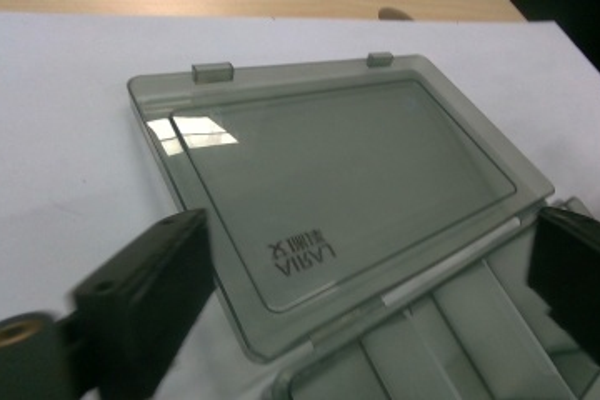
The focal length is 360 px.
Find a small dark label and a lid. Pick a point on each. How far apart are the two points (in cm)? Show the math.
Small dark label: at (304, 250), depth ≈ 16.6 cm
Lid: at (350, 170), depth ≈ 20.1 cm
Gap across the image ≈ 4.6 cm
Depth gap = 20.1 − 16.6 = 3.5 cm
Straight-line distance = √(gap across the image² + depth gap²) = √(4.6² + 3.5²) = 5.8 cm
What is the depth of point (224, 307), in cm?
14.2
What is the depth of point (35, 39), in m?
0.164
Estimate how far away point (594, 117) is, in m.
0.366
